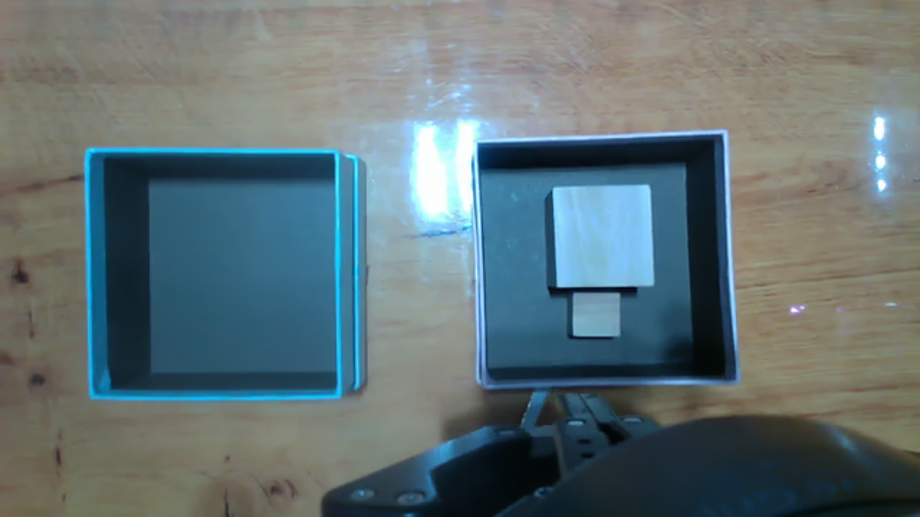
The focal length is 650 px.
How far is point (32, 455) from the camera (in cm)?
45.2
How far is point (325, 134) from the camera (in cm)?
45.2
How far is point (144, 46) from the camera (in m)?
0.452
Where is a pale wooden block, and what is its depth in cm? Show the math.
Position in the image: (601, 214)
Endpoints: (601, 185), (601, 286)
Size in the image = 286 - 185 = 101 px
Actual size ≈ 5.9 cm
Distance from the camera = focal length × actual size / size in the image = 650 × 5.9 / 101 = 38.0 cm
